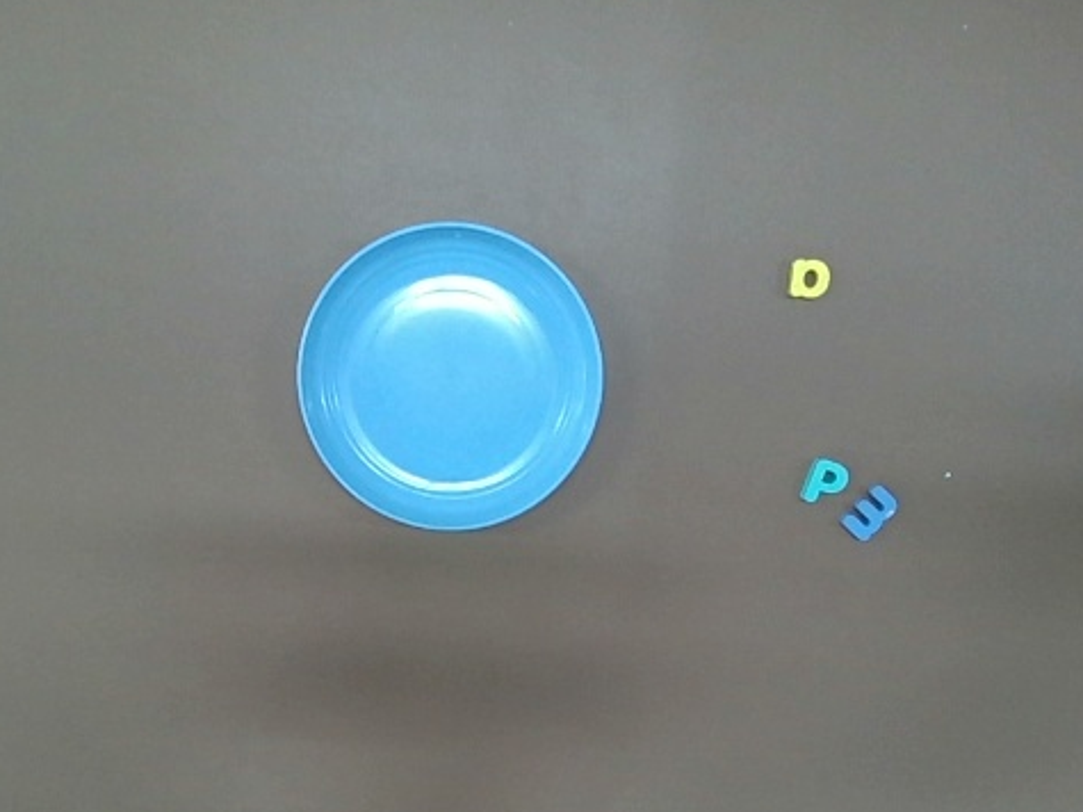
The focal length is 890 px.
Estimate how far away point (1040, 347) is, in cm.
59.0
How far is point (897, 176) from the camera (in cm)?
56.5
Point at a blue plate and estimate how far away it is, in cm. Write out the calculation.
Position in the image: (450, 379)
Edges: (297, 376), (603, 376)
Apparent size = 603 - 297 = 306 px
Actual size ~ 19.7 cm
Distance from the camera = focal length * actual size / apparent size = 890 * 19.7 / 306 = 57.3 cm
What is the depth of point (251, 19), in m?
0.54
